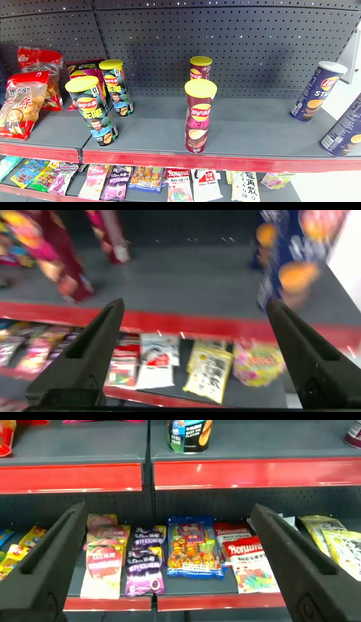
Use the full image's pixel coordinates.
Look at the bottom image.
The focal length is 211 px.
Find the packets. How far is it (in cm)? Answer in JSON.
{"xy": [194, 548], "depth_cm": 65.5}
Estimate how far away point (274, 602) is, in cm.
59.5
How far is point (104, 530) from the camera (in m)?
0.746
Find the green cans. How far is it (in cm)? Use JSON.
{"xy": [189, 429], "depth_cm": 28.9}
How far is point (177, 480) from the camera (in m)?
0.304
